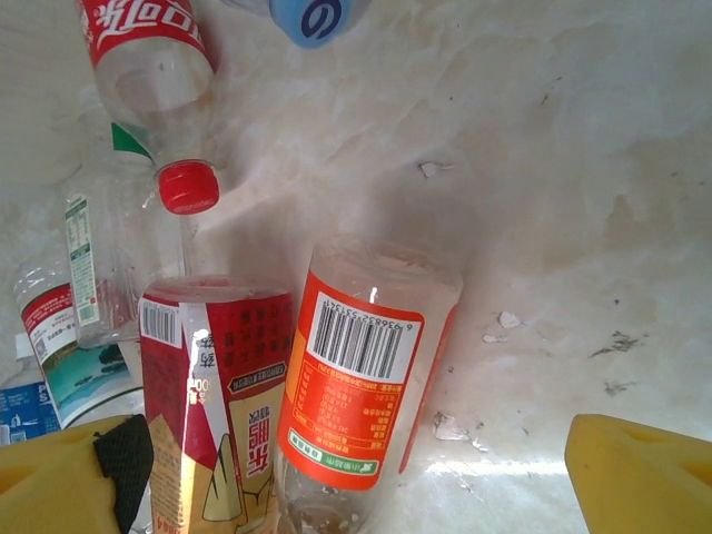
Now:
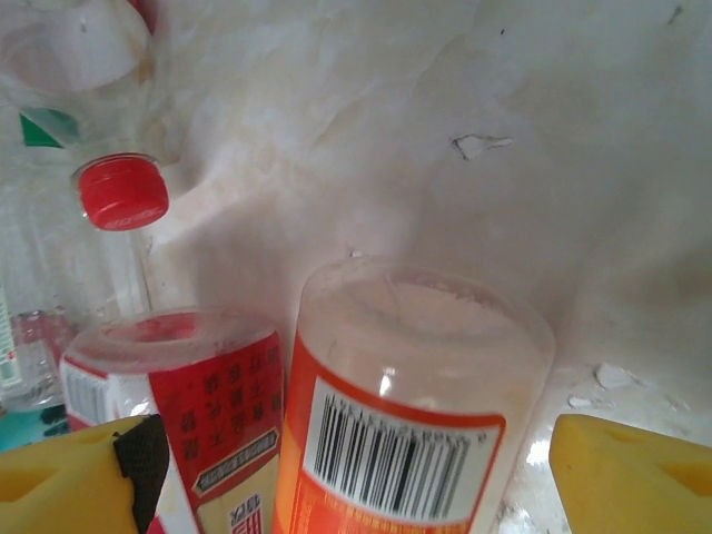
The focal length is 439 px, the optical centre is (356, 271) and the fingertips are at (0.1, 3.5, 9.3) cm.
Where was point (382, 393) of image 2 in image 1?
[355, 296]
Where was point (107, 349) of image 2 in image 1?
[176, 288]
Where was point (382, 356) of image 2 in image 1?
[357, 278]
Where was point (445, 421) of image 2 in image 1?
[389, 314]
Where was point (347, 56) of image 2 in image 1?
[353, 104]
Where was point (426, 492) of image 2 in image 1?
[377, 358]
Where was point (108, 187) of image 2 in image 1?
[180, 182]
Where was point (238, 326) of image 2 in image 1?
[263, 286]
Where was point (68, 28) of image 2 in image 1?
[151, 66]
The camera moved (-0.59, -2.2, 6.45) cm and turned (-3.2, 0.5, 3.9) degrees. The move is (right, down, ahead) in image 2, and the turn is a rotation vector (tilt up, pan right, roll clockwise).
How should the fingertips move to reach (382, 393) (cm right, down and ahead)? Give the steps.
Match in image 1: (355, 296)
Lens distortion: small
Corrected for the turn = (355, 296) rotated by (3.2, -0.5, -3.9) degrees = (352, 272)
Shift in y = 272 - 393 = -121 px
Pixels from centre = 272 - 271 = 1 px
Depth = (focal length * move down - pixels from centre * move ahead) / shift = (439 * (-2.2) - 1 * 6.45) / (-121) = (-965.8 - 6.45) / (-121) = -972.25 / (-121) = 8.0 cm
Right of the camera = (x - centre x) * depth / focal length = (382 - 356) * 8.0 / 439 = 0.5 cm
Down from the camera = (y - centre y) * depth / focal length = (393 - 271) * 8.0 / 439 = 2.2 cm
From the fingertips = (right, down, depth) - fingertips = (0.5, 2.2, 8.0) - (0.1, 3.5, 9.3) = (0.4, -1.3, -1.3) cm
Between the fingers? maybe
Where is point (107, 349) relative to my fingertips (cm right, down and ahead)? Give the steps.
Match in image 1: (176, 288)
Lens distortion: small
Corrected for the turn = (176, 288) rotated by (3.2, -0.5, -3.9) degrees = (173, 276)
Shift in y = 276 - 349 = -73 px
Pixels from centre = 276 - 271 = 5 px
Depth = (focal length * move down - pixels from centre * move ahead) / shift = (439 * (-2.2) - 5 * 6.45) / (-73) = (-965.8 - 32.25) / (-73) = -998.05 / (-73) = 13.7 cm
Right of the camera = (x - centre x) * depth / focal length = (107 - 356) * 13.7 / 439 = -7.8 cm
Down from the camera = (y - centre y) * depth / focal length = (349 - 271) * 13.7 / 439 = 2.4 cm
From the fingertips = (right, down, depth) - fingertips = (-7.8, 2.4, 13.7) - (0.1, 3.5, 9.3) = (-7.9, -1.1, 4.4) cm
Between the fingers? no
